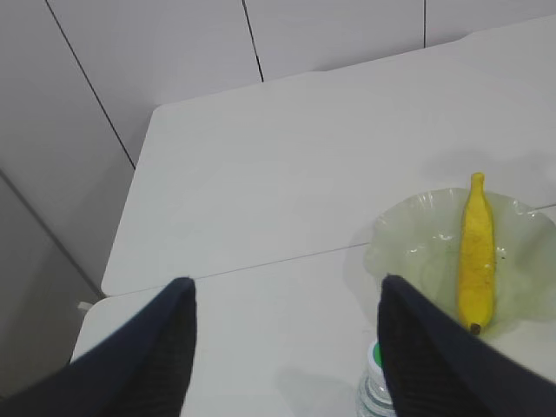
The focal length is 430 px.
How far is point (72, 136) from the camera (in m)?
1.12
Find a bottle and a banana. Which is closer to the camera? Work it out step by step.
Bottle: pixel (373, 397), depth: about 30.9 cm
Banana: pixel (478, 261), depth: about 48.9 cm
Depths: 30.9 < 48.9
Answer: bottle
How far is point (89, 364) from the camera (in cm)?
7.6
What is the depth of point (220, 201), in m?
0.73
